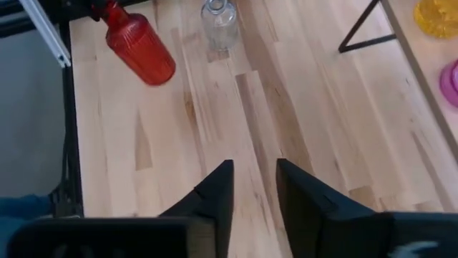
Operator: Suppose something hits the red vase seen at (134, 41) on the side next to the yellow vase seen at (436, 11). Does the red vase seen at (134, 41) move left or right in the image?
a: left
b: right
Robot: a
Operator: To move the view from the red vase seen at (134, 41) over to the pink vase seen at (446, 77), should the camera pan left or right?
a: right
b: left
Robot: a
